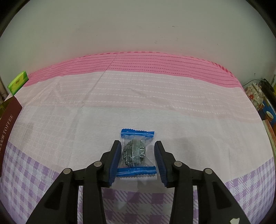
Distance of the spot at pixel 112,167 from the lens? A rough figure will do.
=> About 8 cm from the camera.
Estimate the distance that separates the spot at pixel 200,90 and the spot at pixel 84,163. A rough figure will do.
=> It's about 26 cm.
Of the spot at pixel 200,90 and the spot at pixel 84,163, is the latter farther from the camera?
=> no
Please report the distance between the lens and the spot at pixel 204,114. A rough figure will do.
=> Approximately 16 cm.
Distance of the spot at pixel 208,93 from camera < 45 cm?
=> yes
